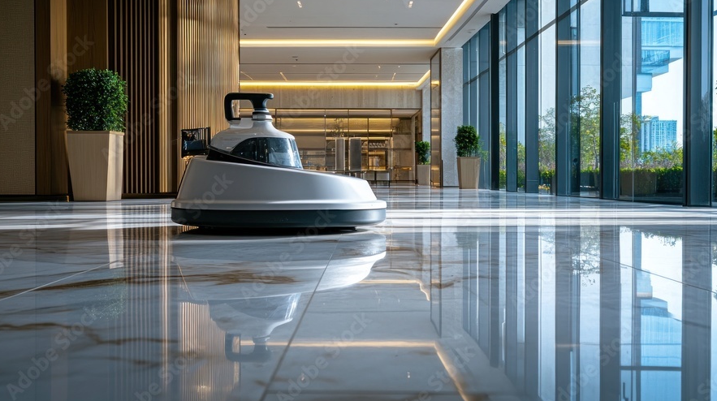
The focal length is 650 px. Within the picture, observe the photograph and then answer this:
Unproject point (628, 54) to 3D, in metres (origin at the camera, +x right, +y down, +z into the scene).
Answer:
(4.22, -2.28, 10.23)

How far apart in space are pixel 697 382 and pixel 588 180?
37.5 ft

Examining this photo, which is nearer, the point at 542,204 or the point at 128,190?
the point at 542,204

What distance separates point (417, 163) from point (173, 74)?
18.5 metres

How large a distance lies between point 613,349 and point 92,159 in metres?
8.96

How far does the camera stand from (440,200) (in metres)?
10.5

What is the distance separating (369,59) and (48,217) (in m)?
18.0

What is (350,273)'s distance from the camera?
232 cm

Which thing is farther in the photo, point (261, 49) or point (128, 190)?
point (261, 49)

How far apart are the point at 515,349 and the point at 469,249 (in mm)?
1919

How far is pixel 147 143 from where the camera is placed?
419 inches

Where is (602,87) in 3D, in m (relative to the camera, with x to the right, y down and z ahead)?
(4.15, -1.93, 11.13)

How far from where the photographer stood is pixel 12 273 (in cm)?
230

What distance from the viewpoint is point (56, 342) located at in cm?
128

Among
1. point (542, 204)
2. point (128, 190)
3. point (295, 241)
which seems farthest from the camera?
point (128, 190)

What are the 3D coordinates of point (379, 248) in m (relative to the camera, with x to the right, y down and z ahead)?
(0.10, 0.24, 3.20)

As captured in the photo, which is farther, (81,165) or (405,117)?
(405,117)

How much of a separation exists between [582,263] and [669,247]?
0.96 metres

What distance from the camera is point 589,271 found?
2375 millimetres

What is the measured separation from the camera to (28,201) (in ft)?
30.7

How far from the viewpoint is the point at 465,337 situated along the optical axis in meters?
1.36

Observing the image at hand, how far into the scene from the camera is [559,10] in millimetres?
13235

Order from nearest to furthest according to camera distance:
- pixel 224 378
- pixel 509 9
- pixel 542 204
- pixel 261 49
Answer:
pixel 224 378 < pixel 542 204 < pixel 509 9 < pixel 261 49
